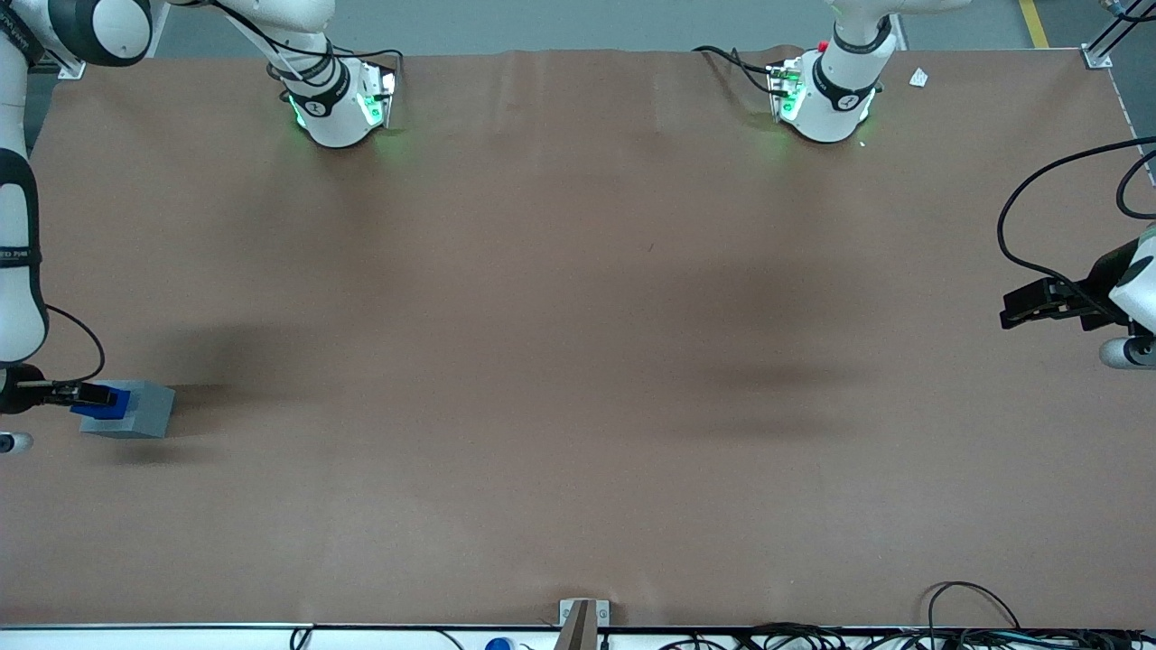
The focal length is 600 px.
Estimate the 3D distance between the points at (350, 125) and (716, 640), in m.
1.21
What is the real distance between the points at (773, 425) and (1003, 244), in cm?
61.8
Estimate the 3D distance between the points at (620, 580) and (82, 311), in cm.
114.8
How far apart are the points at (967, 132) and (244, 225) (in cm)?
154.4
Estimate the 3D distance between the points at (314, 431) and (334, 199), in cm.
49.0
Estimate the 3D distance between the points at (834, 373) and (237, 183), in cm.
127.5
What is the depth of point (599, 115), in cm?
130.1
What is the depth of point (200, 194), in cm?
125.9
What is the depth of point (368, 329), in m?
1.15
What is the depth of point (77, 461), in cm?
106.6
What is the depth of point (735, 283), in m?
1.16
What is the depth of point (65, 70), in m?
1.38
